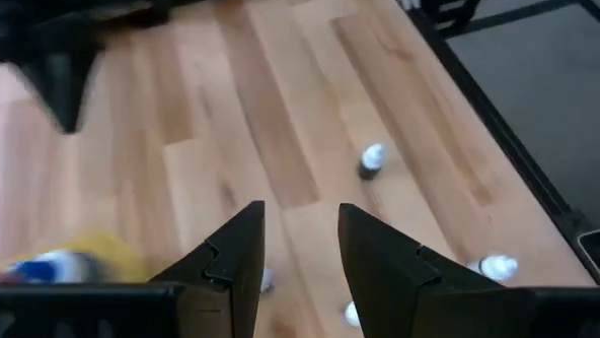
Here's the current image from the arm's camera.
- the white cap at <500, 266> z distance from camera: 0.230 m
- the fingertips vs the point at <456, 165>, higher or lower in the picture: lower
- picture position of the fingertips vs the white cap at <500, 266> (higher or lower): higher
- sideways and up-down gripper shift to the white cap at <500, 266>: 0.146 m right, then 0.092 m down
